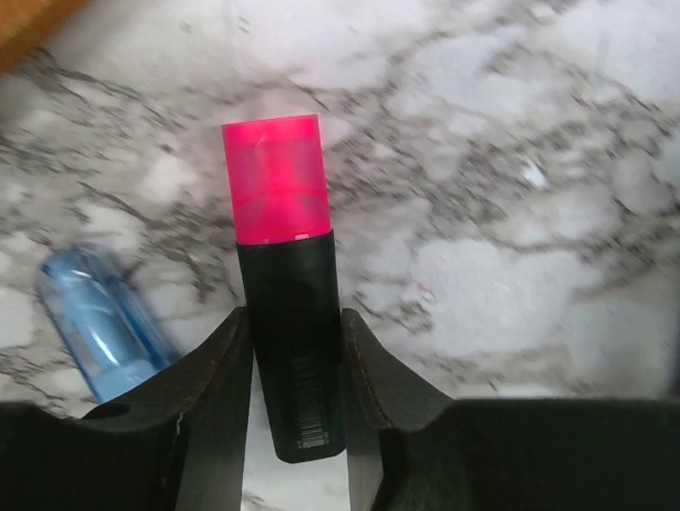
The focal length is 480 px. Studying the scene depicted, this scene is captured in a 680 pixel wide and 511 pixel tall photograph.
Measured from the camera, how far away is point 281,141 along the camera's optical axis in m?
0.12

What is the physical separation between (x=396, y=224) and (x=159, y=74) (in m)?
0.08

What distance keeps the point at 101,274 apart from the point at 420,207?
0.10m

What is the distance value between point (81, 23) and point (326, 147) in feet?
0.24

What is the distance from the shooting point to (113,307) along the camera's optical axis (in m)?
0.14

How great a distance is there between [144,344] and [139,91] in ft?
0.24

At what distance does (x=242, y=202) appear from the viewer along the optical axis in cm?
12.6

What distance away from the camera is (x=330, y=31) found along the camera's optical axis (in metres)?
0.13

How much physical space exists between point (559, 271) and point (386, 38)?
0.09 meters

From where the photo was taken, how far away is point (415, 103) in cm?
14.2

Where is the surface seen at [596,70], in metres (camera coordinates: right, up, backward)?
(0.077, 0.055, -0.147)

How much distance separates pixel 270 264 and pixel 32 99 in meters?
0.08

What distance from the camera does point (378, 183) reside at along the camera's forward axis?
0.15 m

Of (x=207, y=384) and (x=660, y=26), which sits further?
(x=660, y=26)

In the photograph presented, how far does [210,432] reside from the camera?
2.99 inches

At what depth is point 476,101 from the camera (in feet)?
0.47

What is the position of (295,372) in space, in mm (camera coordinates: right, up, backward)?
(-13, -34, -138)

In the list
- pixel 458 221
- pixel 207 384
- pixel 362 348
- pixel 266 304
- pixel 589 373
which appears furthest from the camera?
pixel 589 373

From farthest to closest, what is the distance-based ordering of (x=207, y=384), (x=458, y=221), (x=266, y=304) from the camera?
(x=458, y=221) > (x=266, y=304) > (x=207, y=384)

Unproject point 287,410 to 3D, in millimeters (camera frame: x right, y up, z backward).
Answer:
(-16, -46, -143)

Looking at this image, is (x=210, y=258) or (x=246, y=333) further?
(x=210, y=258)

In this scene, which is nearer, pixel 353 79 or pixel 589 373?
pixel 353 79

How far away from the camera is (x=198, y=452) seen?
68mm
